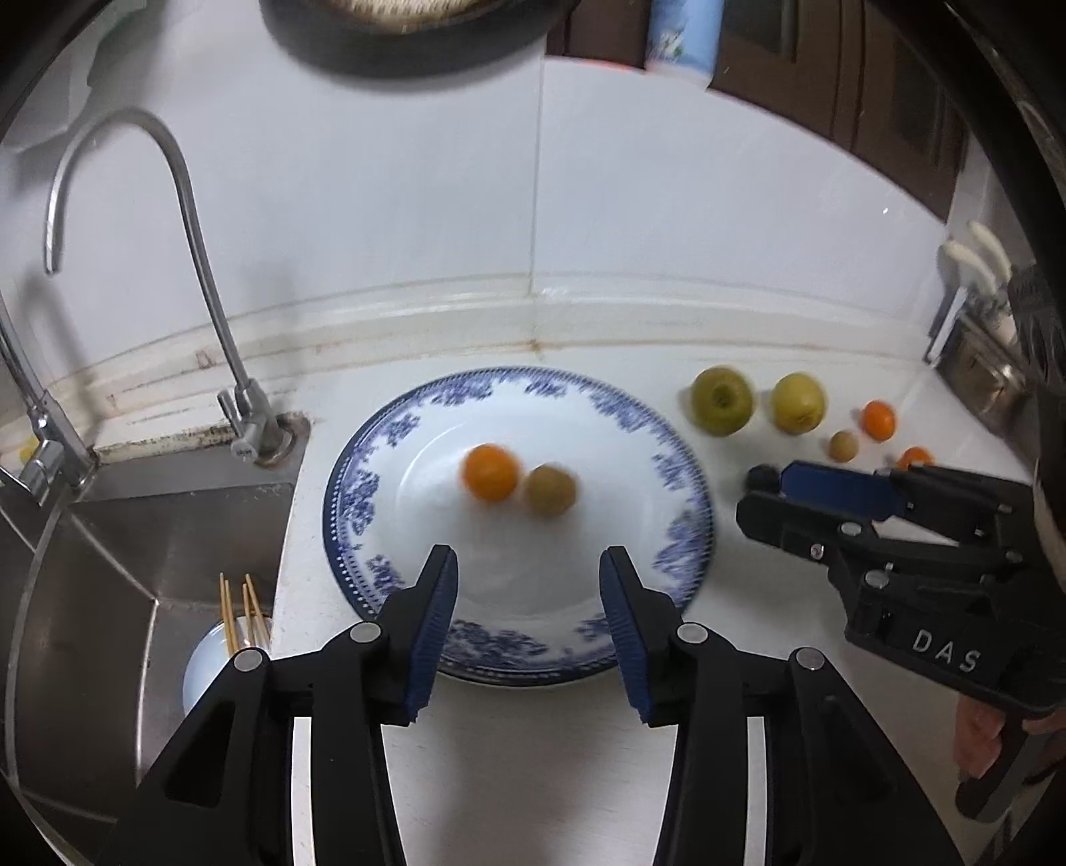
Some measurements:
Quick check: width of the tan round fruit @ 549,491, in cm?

Approximately 2.7 centimeters

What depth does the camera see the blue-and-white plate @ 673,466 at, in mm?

Approximately 237 millimeters

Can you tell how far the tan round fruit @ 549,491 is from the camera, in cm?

Approximately 20.4 centimeters

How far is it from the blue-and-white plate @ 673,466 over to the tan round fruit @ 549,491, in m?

Approximately 0.085 meters

